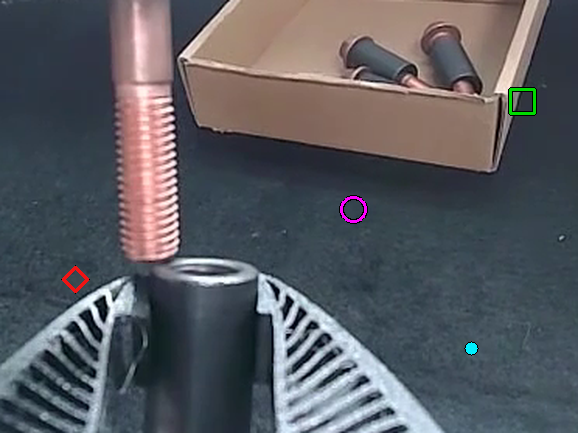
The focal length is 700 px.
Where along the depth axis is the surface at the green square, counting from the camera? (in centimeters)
34.6 cm
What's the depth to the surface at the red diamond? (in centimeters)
29.1 cm
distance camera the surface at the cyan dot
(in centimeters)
24.6 cm
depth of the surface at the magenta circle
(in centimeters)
30.4 cm
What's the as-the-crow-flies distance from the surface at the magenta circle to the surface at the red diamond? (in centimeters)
12.2 cm
